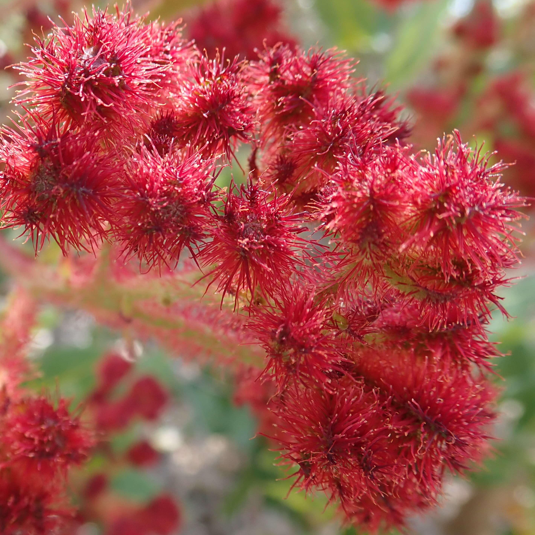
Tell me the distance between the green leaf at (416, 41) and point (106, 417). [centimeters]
Around 9.9 cm
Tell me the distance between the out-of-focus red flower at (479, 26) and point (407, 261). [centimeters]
Around 11.9 cm
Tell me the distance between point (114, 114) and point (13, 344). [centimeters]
Around 4.1 cm
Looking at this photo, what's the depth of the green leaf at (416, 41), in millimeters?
Around 191 mm
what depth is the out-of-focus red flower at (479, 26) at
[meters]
Around 0.205 m
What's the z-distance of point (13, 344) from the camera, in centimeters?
Around 13.3 cm
